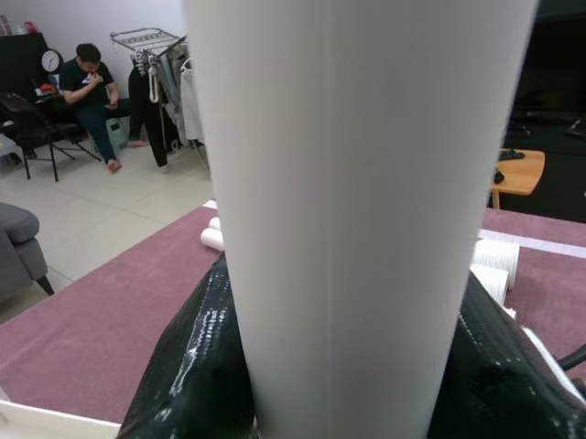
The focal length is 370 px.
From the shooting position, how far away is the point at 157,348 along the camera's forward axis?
61 mm

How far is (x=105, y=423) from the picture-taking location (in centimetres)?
30.4

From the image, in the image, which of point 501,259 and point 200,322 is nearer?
point 200,322

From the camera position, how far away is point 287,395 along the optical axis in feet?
0.194

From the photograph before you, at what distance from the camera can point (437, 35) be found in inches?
1.68

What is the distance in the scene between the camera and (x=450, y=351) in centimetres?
6.0

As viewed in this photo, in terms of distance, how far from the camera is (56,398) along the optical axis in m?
0.356

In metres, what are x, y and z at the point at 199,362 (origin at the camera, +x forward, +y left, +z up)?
(0.056, 0.014, -0.022)

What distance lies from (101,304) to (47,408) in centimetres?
14.9

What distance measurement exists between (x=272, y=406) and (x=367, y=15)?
5.9 cm

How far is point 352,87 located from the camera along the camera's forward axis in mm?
46

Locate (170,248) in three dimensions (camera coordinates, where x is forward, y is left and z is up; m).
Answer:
(0.576, 0.194, -0.047)

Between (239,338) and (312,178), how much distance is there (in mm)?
30

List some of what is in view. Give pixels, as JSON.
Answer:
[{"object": "small round clock", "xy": [51, 60]}]

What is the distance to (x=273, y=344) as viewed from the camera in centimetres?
5.6

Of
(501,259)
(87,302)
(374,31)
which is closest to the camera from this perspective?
(374,31)

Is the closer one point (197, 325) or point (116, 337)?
point (197, 325)
